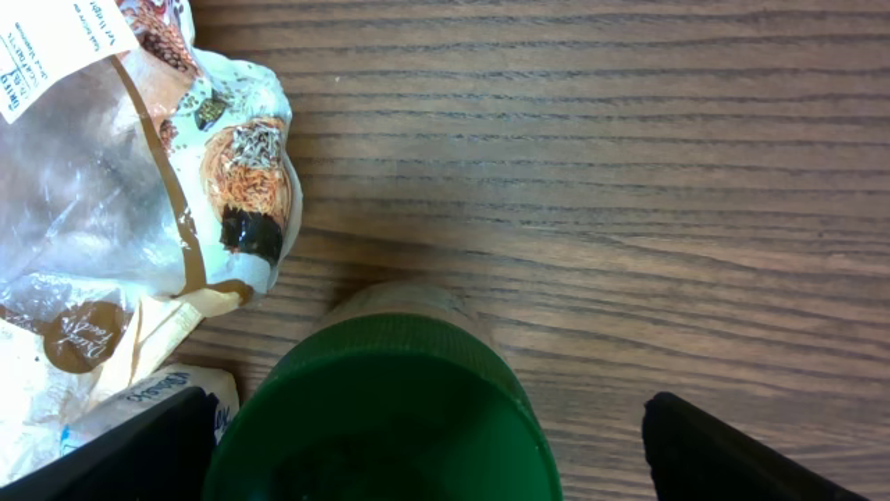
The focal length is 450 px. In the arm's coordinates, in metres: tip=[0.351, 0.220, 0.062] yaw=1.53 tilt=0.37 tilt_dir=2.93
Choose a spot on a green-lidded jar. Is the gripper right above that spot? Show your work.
Green-lidded jar: at (387, 416)
Where the gripper would land: (440, 414)
Gap right in the picture ≈ -0.010 m
Gap up in the picture ≈ 0.007 m
Picture right, in the arm's axes = (cos(yaw), sin(yaw)) = (cos(1.53), sin(1.53)) = (0.041, 0.999)
Picture up, in the arm's axes = (-sin(yaw), cos(yaw)) = (-0.999, 0.041)
Move = gap right × picture right + gap up × picture up = -0.010 × (0.041, 0.999) + 0.007 × (-0.999, 0.041) = (-0.007, -0.010) m
Goal = tip + move = (0.351, 0.220) + (-0.007, -0.010) = (0.344, 0.210) m
Length of the move = √((-0.007)² + (-0.010)²) = 0.012 m
Lined up (within 0.02 m)? 0.012 < 0.02, so yes
